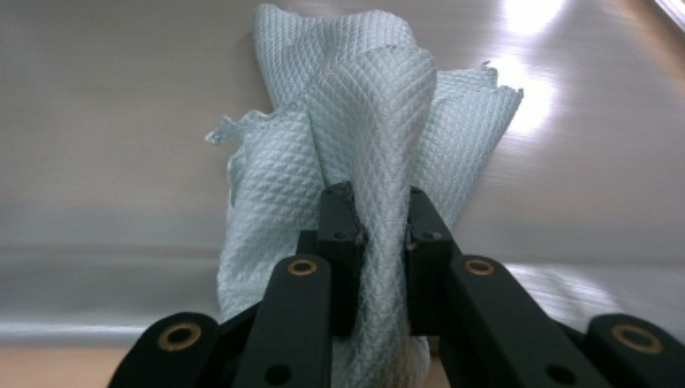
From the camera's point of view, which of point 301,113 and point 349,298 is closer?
point 349,298

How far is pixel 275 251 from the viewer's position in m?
0.10

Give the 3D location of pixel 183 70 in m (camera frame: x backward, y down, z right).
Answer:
(-0.157, -0.055, -0.071)

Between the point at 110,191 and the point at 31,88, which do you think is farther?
the point at 31,88

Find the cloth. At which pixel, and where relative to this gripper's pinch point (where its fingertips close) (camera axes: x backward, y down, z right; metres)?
(380, 146), offset (0.021, -0.019, 0.001)

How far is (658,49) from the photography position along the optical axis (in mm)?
193

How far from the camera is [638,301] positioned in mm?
112

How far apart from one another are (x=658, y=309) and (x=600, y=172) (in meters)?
0.06

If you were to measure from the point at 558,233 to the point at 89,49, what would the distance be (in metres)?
0.21

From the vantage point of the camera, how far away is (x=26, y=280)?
0.336 ft

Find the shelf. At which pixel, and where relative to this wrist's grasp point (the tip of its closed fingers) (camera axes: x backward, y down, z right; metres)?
(120, 122), offset (-0.026, -0.035, -0.096)

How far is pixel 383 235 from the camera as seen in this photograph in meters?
0.08

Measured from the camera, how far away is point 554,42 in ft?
0.62

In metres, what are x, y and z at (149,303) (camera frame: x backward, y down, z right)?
(-0.102, 0.032, -0.056)

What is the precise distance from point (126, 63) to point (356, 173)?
0.13 meters

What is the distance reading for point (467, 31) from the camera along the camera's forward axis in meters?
0.19

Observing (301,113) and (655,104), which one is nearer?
(301,113)

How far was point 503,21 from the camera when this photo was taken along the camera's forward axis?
0.20 metres
